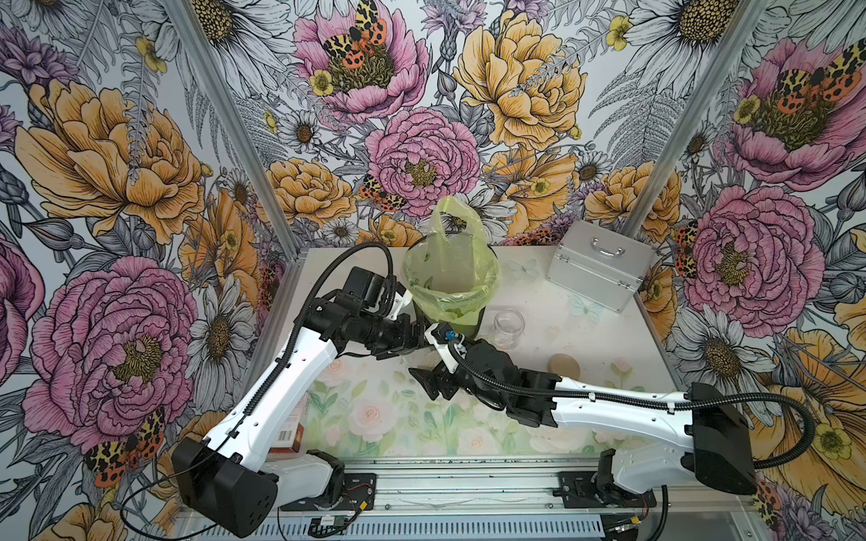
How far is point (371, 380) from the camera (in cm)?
92.2
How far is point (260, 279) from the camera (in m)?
1.061
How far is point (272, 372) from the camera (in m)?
0.447
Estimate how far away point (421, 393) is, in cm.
89.9
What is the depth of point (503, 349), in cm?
97.8
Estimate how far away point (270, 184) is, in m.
1.062
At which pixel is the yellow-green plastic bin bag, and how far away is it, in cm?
(452, 272), 98.7 cm
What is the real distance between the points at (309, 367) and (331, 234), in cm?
84.5
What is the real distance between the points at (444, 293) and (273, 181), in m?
0.690
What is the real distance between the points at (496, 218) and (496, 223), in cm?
2.2
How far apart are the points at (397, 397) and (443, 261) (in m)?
0.384
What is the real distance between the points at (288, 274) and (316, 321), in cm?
81.5
